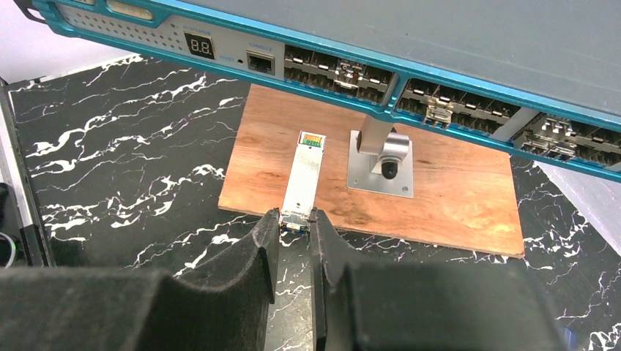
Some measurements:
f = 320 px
range the surface at (578, 25) to the surface at (69, 42):
63 centimeters
depth reading for the surface at (174, 176):
44 centimeters
nearer item, the surface at (578, 25) vs the surface at (250, 220):
The surface at (578, 25)
the surface at (538, 262) distance to camera:
46 centimeters
camera range to the surface at (69, 42):
50 centimeters
the surface at (461, 225) distance from lens:
45 centimeters
the surface at (277, 78) z distance from camera:
19 centimeters
